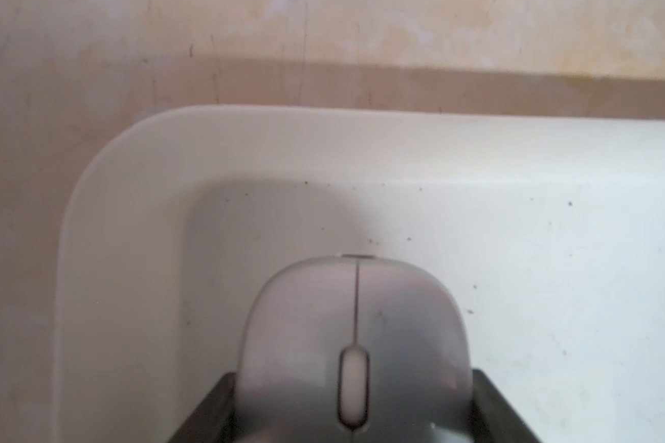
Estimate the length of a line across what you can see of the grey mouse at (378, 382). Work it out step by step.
Actual size ~ 5.7 cm
Edges: (236, 382), (471, 382)
Apparent size = 471 - 236 = 235 px
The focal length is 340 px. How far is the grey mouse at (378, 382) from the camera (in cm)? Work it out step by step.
Depth = focal length * actual size / apparent size = 340 * 5.7 / 235 = 8.2 cm
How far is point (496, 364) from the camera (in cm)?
11.9
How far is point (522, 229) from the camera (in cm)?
12.5
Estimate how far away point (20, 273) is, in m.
0.100
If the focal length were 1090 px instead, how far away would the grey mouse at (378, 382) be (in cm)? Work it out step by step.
Depth = focal length * actual size / apparent size = 1090 * 5.7 / 235 = 26.4 cm
